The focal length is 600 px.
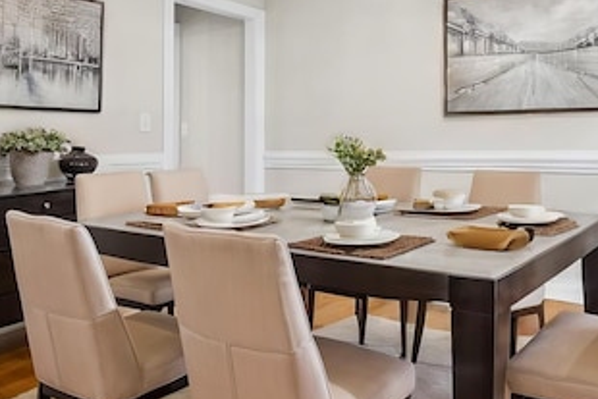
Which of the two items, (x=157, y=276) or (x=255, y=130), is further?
(x=255, y=130)

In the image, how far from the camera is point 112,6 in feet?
13.3

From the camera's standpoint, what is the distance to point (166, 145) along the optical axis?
4452mm

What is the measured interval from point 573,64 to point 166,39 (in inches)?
111

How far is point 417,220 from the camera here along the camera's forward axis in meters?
2.30

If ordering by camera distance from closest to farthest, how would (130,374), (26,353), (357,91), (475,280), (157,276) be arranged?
1. (475,280)
2. (130,374)
3. (157,276)
4. (26,353)
5. (357,91)

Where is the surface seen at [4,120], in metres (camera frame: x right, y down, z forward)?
(-1.56, -0.46, 3.62)

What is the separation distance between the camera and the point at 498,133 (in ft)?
12.7

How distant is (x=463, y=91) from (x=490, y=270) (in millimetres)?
2761

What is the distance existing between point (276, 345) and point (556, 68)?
9.73 ft

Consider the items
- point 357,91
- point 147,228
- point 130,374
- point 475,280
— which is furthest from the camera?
point 357,91

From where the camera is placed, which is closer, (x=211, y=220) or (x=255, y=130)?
(x=211, y=220)

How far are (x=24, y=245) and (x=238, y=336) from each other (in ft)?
2.44

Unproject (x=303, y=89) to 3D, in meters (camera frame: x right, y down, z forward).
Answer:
(0.05, -0.91, 4.94)

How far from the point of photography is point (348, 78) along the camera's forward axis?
463 centimetres

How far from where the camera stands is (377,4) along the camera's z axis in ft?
14.4

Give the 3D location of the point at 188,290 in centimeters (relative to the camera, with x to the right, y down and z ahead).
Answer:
(-25, 21, 155)

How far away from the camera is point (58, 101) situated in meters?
3.82

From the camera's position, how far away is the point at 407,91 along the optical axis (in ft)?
14.1

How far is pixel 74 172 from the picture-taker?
3609mm

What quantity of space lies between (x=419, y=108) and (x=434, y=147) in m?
0.31

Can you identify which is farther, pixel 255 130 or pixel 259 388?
pixel 255 130

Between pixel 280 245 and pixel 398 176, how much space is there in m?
1.98
